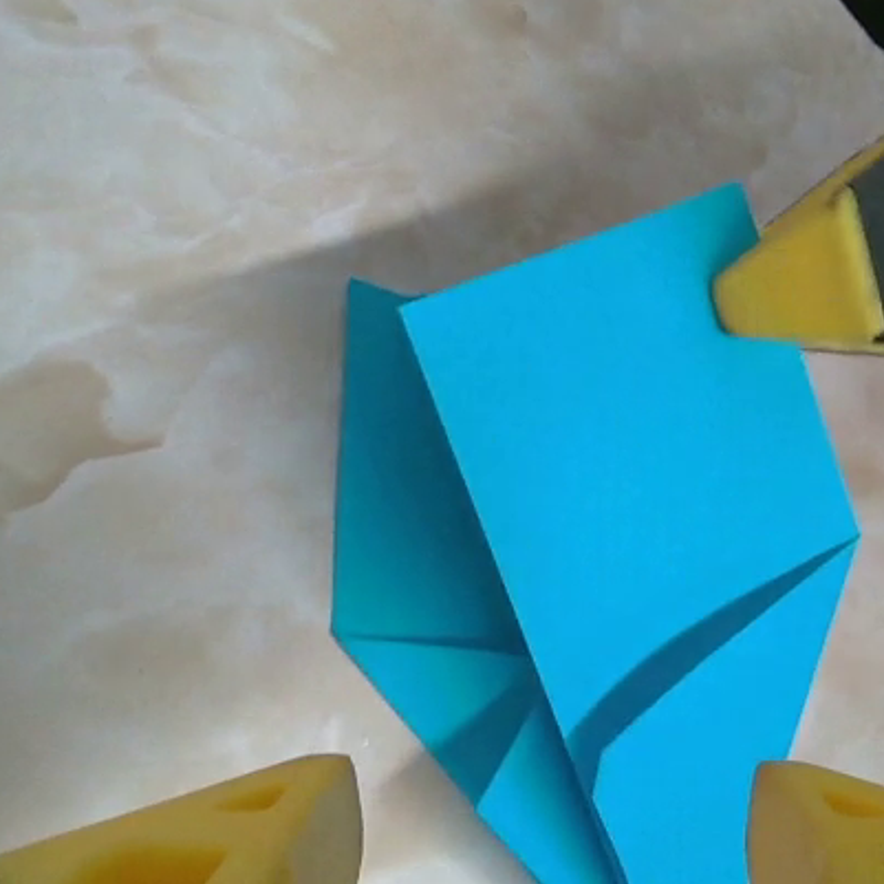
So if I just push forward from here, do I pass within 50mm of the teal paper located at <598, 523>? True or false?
True
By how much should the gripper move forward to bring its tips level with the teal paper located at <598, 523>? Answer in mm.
100mm
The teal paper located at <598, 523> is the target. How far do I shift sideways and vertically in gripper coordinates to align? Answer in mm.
Right by 10mm, then down by 20mm
